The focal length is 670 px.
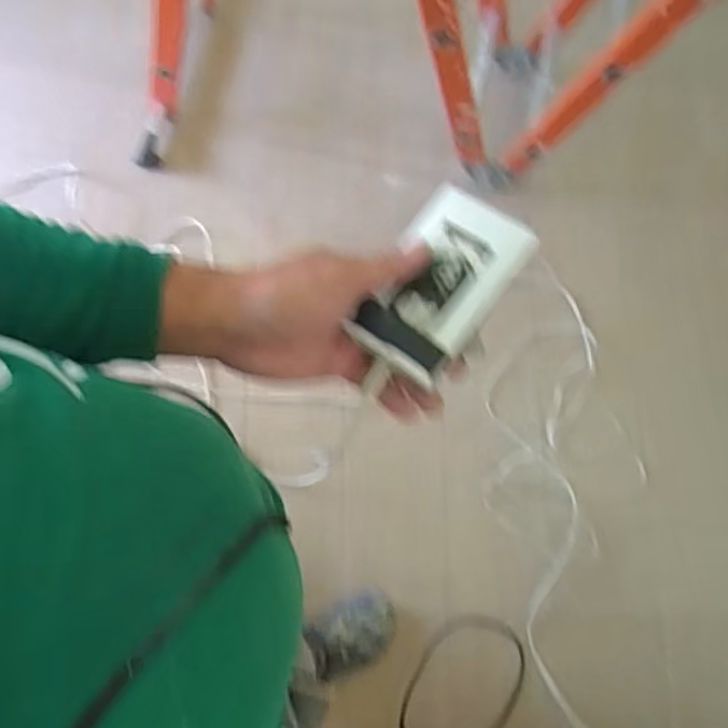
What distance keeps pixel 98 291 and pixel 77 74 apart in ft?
4.61

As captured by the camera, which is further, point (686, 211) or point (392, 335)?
point (686, 211)

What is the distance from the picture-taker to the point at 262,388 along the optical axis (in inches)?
52.98

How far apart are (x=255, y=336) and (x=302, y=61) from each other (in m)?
1.40

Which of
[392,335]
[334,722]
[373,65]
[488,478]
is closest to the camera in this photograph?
[392,335]

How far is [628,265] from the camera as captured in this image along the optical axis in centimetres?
141.7

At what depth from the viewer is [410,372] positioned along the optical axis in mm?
415

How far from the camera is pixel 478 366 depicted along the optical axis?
1.34m

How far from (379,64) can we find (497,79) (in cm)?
28.0

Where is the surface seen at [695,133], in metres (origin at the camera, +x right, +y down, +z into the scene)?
(0.639, -0.446, 1.302)

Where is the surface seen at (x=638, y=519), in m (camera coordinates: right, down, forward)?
(0.524, 0.297, 1.289)

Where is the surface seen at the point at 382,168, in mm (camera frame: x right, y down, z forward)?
(41, -429, 1482)

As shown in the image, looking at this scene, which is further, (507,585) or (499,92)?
(499,92)

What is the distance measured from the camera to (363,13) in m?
1.51

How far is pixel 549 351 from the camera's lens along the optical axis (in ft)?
4.36

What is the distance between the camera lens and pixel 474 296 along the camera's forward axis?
1.350ft

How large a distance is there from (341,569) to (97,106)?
3.809ft

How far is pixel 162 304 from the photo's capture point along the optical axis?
388mm

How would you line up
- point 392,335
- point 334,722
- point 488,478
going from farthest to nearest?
point 488,478 → point 334,722 → point 392,335

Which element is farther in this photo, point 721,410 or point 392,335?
point 721,410

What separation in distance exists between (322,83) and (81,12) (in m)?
0.56

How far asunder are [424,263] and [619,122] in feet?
3.76

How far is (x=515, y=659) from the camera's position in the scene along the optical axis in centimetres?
120.4
